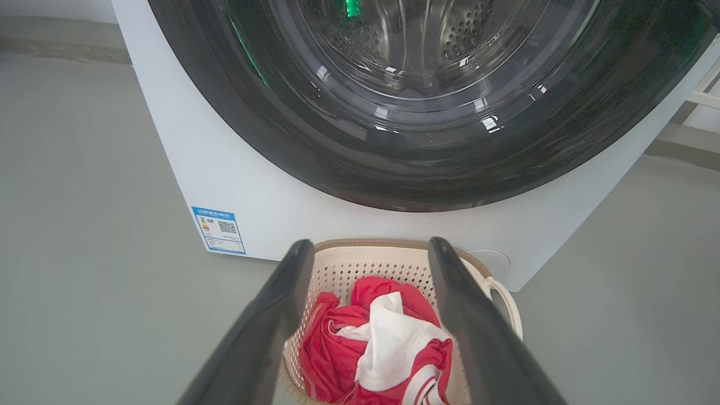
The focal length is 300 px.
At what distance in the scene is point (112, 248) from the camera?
1.629 feet

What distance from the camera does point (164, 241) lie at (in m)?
0.523

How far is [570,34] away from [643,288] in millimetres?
736

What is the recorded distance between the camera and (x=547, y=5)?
0.284m

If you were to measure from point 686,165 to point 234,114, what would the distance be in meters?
1.809

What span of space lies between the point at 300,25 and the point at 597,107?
315 millimetres

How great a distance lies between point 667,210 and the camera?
0.963 m

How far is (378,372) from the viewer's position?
1.172 feet

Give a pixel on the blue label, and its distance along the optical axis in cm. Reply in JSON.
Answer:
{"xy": [219, 228], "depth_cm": 47.9}

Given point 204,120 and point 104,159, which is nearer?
point 204,120

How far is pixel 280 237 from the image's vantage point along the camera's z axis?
1.588 ft

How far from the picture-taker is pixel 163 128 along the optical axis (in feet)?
1.200

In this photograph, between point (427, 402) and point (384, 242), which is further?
point (384, 242)

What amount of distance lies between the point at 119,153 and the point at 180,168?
0.379m

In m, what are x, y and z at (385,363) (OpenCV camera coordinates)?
(0.033, 0.206, 0.359)

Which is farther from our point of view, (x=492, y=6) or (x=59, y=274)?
(x=59, y=274)

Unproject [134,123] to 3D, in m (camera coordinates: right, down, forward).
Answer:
(-0.548, -0.192, 0.724)

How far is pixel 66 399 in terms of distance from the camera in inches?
13.44
